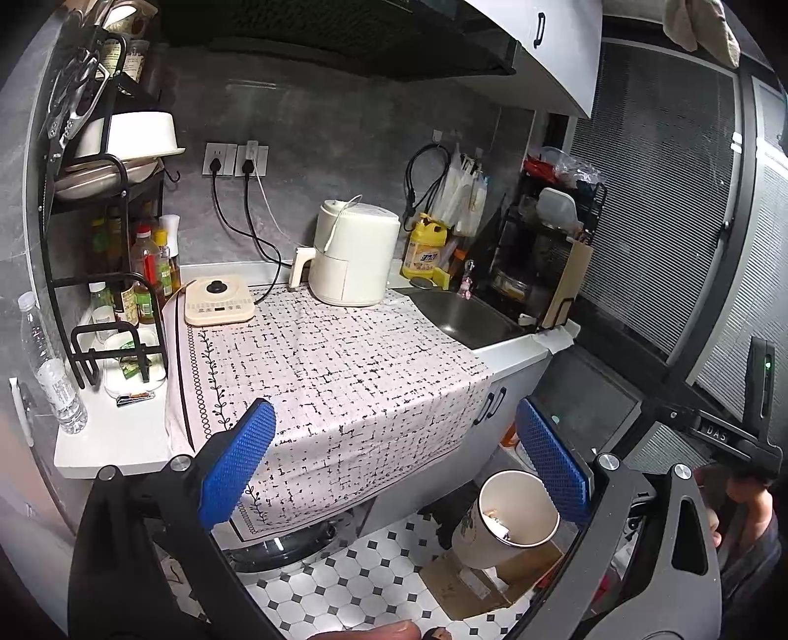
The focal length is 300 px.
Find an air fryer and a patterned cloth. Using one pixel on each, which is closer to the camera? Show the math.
Air fryer: pixel (352, 256), depth ≈ 72.8 cm
Patterned cloth: pixel (335, 374), depth ≈ 56.2 cm
Compare the depths: 56.2 < 72.8
Answer: patterned cloth
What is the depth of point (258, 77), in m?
0.54
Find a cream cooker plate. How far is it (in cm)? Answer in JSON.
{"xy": [219, 301], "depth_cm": 63.0}
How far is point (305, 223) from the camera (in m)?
0.85
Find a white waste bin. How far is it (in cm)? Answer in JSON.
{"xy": [512, 522], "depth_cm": 71.3}
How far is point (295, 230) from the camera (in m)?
0.84
